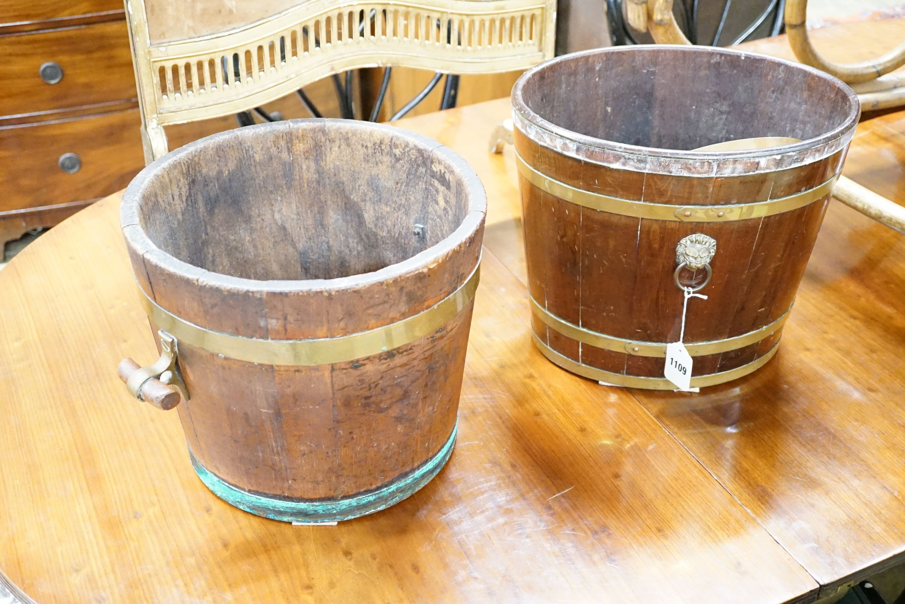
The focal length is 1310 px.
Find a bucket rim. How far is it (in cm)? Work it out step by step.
Position in the image: (304, 284)
Edges: (119, 221), (486, 210)
Apparent size = sqrt((486 - 119)^2 + (221 - 210)^2) = 367 px
Real size ≈ 36.0 cm
Depth = focal length * real size / apparent size = 1310 * 36.0 / 367 = 128.5 cm
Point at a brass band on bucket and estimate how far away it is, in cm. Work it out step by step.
Position in the image: (315, 346)
Edges: (160, 327), (472, 297)
Apparent size = sqrt((472 - 160)^2 + (327 - 297)^2) = 313 px
Real size ≈ 30.4 cm
Depth = focal length * real size / apparent size = 1310 * 30.4 / 313 = 127.2 cm
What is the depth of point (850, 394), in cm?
162.0
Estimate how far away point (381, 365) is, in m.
1.290
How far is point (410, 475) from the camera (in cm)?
144.0
